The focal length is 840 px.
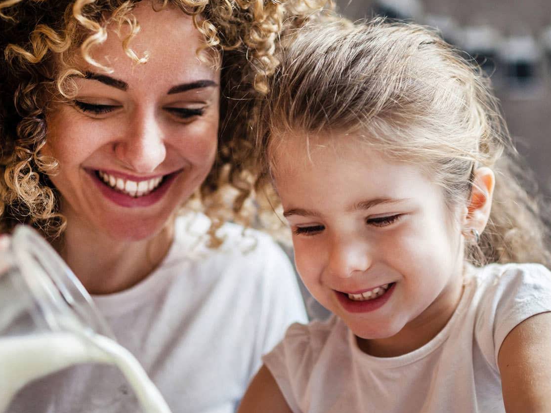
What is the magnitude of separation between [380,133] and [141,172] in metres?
0.31

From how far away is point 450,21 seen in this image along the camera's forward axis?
2798 millimetres

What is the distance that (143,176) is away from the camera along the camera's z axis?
1077mm

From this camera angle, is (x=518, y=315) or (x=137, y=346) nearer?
(x=518, y=315)

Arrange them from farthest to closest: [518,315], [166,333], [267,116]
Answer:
[166,333] > [267,116] > [518,315]

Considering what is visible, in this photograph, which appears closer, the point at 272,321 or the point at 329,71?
the point at 329,71

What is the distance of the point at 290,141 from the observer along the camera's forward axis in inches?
37.6

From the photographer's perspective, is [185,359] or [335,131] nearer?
[335,131]

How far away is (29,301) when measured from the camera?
1.93ft

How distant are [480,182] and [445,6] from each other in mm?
1974

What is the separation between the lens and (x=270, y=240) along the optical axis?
4.53ft

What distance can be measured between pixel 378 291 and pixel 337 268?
0.07 metres

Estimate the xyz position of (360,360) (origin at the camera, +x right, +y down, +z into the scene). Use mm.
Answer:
(102, 185, 1007)

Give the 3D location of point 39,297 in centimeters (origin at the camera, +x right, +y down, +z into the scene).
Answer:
(-16, 6, 59)

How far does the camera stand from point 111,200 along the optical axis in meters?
1.09

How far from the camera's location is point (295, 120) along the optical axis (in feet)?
3.13

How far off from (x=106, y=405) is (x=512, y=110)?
2059mm

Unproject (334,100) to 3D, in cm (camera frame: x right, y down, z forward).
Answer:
(6, -12, 92)

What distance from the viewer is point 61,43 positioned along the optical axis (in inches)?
40.3

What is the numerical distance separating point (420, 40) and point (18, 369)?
609 millimetres

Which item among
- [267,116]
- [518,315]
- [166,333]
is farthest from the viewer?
[166,333]

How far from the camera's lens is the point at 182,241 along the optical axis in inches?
51.5

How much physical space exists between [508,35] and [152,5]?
6.74 feet
